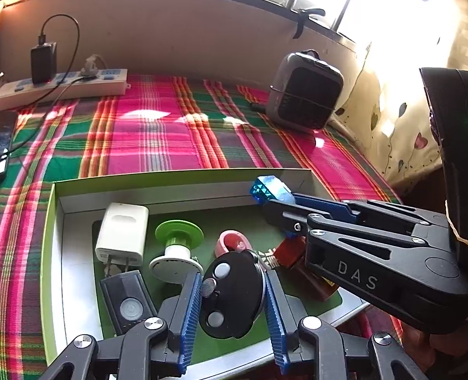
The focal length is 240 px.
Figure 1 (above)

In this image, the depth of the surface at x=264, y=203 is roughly 7.3 inches.
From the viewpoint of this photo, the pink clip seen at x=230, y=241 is 6.8 inches away.
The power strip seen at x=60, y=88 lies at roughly 11.0 inches from the camera.
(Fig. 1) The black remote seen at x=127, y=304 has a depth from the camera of 4.4 inches.
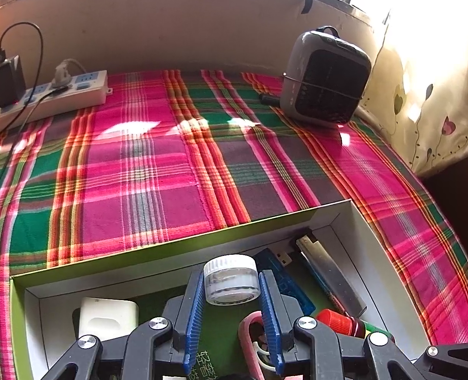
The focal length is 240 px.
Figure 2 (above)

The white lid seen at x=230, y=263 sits 4.2 inches from the camera.
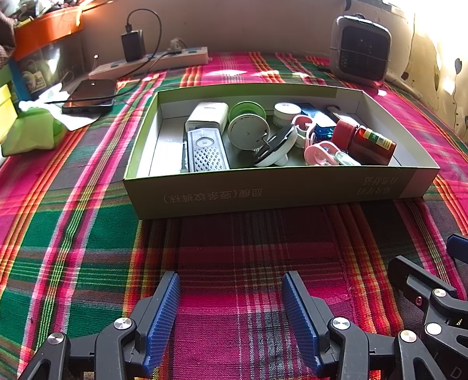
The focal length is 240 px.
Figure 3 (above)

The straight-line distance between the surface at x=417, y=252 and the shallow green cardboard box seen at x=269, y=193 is 4.7 inches.
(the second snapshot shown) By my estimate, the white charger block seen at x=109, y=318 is 3.8 inches from the camera.
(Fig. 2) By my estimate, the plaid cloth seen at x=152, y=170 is 8.1 inches from the camera.
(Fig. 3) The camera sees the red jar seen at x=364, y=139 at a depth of 7.0 inches.
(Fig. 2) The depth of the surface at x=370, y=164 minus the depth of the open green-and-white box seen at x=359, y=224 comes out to 5.2 inches.
